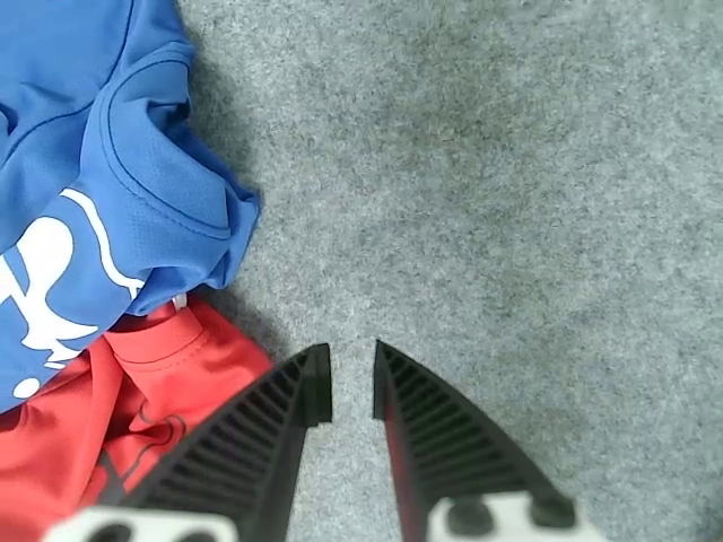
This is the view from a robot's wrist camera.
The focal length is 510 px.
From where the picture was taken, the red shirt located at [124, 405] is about 25.1 cm away.
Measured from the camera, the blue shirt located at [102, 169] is 19.5 cm away.
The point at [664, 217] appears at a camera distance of 23.9 cm.
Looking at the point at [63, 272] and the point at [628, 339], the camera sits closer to the point at [63, 272].
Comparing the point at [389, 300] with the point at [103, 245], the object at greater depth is the point at [389, 300].
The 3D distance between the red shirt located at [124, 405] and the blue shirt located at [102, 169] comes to 12.0 cm.
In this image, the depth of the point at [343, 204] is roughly 24.9 cm.
